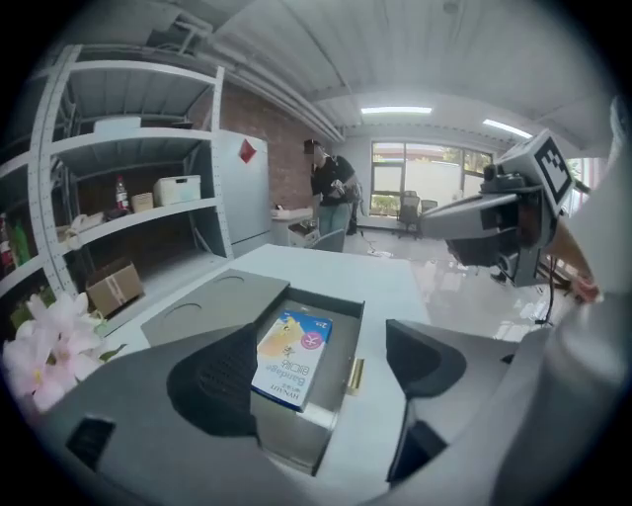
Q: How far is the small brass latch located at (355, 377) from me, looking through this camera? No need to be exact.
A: 14 cm.
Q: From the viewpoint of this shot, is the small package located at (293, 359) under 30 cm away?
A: Yes.
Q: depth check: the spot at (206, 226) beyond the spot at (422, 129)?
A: No.
